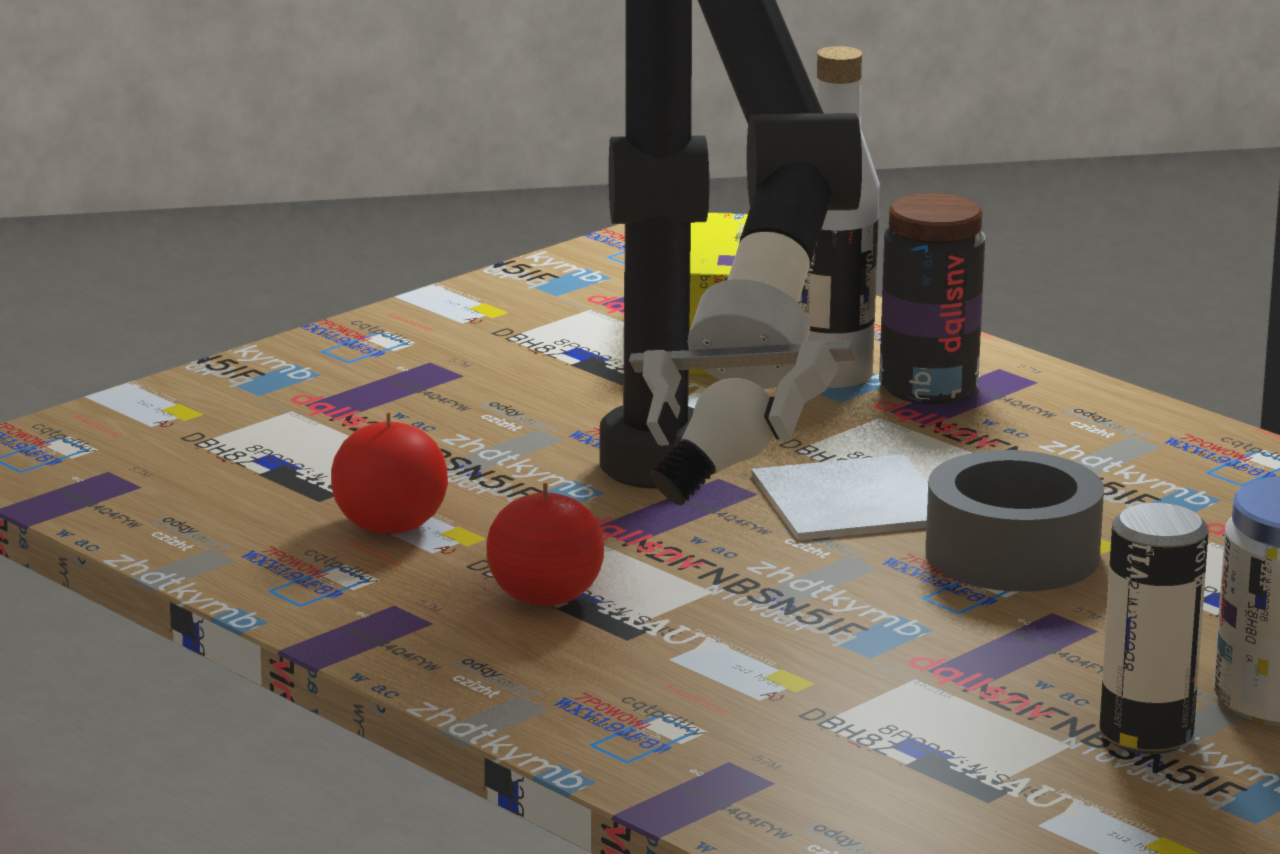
### The bulb at (715, 437) is how far from the camera?
A: 2.08 m
B: 3.22 m
A

### What's the distance from my viewpoint to point (632, 62)?
A: 2.44 m
B: 0.67 m
C: 1.28 m
A

### Compared with the can at (1153, 627), is the jar at (932, 298) closer to the camera?
A: Yes
B: No
B

